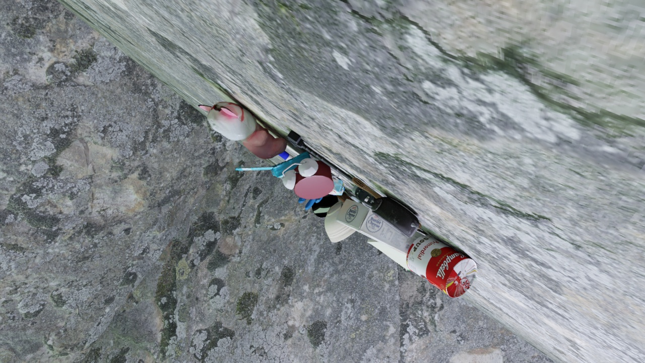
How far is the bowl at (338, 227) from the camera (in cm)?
138.2
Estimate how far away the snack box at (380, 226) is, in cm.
103.1
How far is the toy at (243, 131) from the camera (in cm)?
113.8
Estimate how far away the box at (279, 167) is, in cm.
116.8
